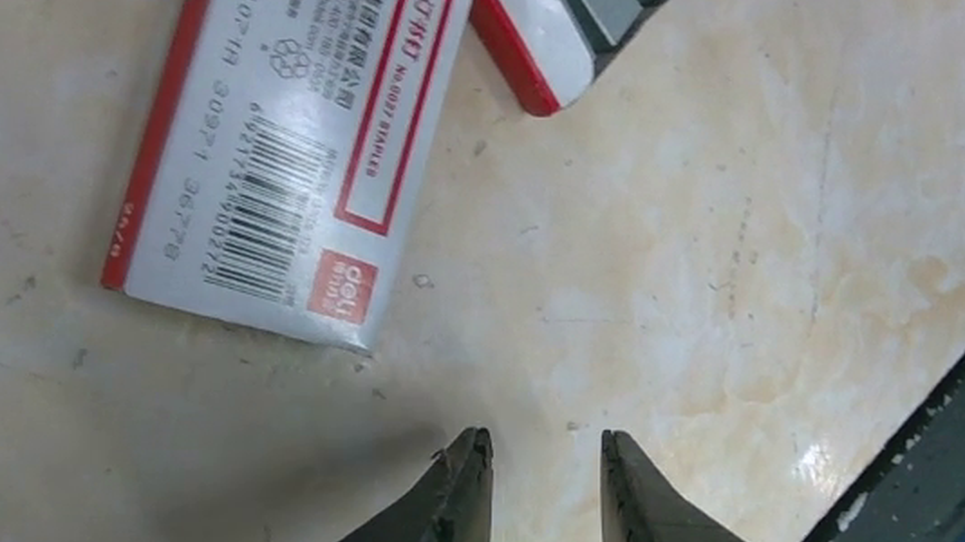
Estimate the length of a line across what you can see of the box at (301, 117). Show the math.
Real size: about 4.0 cm
Edges: (162, 79), (427, 152)
Size in the image = sqrt((427 - 162)^2 + (152 - 79)^2) = 275 px
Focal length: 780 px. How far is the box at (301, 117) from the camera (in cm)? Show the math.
Distance from the camera = focal length * real size / size in the image = 780 * 4.0 / 275 = 11.3 cm
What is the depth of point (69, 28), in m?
0.107
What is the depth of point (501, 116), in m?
0.154
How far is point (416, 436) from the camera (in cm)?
15.0
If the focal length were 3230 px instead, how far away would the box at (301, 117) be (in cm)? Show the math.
Distance from the camera = focal length * real size / size in the image = 3230 * 4.0 / 275 = 47.0 cm
